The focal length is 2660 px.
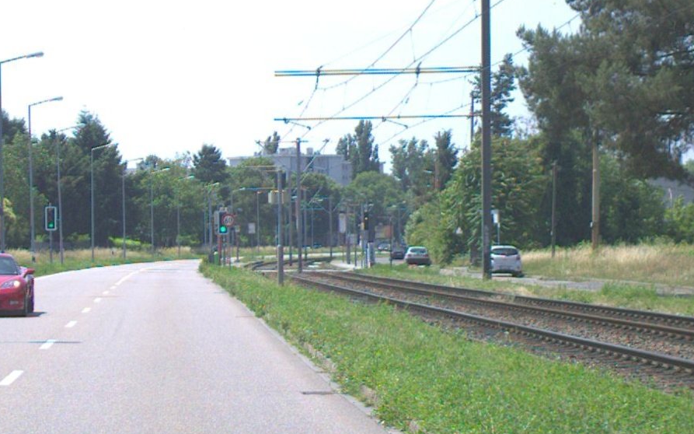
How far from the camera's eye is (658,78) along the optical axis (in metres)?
75.4

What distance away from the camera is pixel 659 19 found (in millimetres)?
76685

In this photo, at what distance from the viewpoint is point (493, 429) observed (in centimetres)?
1823

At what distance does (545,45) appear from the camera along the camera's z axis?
80.2m

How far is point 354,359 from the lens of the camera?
30297 mm
